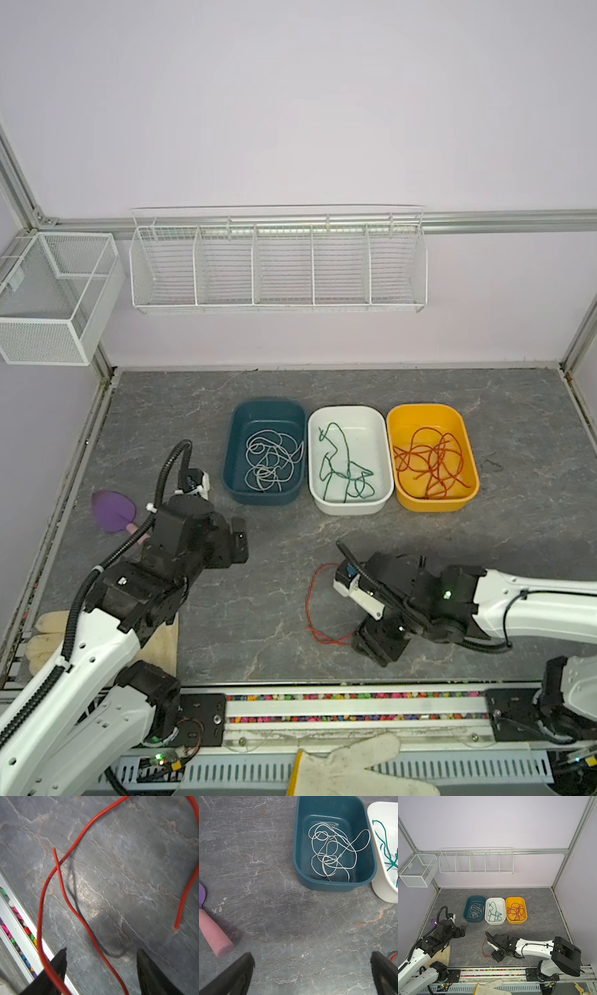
Q1. Please tell me the depth of the spot at (x=318, y=832) as seen from the camera. (in m)
A1. 0.318 m.

Q2. does the camera sit more than 0.2 m from the spot at (x=397, y=883)
A2. Yes.

Q3. The spot at (x=207, y=902) is how far from the camera (m)?
A3. 0.261 m.

Q4. Could you work out the distance between the spot at (x=206, y=888) and the spot at (x=245, y=939) (m)?
A4. 0.133 m.

Q5. Kindly provide the distance between the spot at (x=257, y=841) and the spot at (x=397, y=883). (in m)
A5. 0.364 m.

Q6. At what distance from the camera does the spot at (x=206, y=888) appear (m)?
A6. 0.271 m.

Q7. What's nearer the camera in this picture, the spot at (x=341, y=889) or the spot at (x=257, y=841)?
A7. The spot at (x=341, y=889).

Q8. Calculate the distance from the spot at (x=341, y=889) to the spot at (x=207, y=902). (in m)
A8. 0.270 m.

